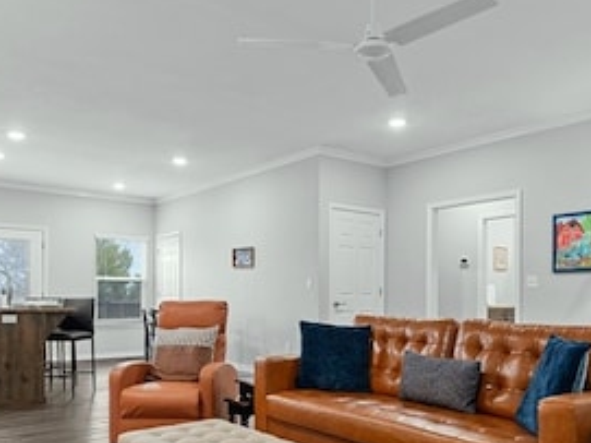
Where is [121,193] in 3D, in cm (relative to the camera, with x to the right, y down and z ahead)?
(-282, -40, 1004)

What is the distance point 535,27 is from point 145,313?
6.81m

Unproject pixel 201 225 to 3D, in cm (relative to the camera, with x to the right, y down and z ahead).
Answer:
(-140, 12, 923)

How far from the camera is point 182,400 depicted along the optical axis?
12.0 ft

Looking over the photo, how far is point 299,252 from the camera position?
718 centimetres

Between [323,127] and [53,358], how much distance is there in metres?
5.35

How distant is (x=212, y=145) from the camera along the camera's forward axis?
23.2ft

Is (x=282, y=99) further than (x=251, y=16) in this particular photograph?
Yes

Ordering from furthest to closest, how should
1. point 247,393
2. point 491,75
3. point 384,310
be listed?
point 384,310 → point 491,75 → point 247,393

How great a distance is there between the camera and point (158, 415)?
3.66 m

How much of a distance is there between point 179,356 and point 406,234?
382cm

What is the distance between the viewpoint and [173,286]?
387 inches

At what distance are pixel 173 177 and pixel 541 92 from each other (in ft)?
17.4

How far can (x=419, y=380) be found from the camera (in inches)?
125

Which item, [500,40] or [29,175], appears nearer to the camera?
[500,40]

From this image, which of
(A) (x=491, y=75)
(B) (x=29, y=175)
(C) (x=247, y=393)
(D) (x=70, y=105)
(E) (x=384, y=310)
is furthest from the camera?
(B) (x=29, y=175)

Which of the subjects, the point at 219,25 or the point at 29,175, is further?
the point at 29,175

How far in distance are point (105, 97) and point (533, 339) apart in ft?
13.7

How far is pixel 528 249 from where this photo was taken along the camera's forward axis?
595cm

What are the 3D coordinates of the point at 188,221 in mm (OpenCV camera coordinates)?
(-1659, 54, 9576)

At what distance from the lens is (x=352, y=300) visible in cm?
711

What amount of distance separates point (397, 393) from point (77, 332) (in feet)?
17.6

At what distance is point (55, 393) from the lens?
20.8 feet
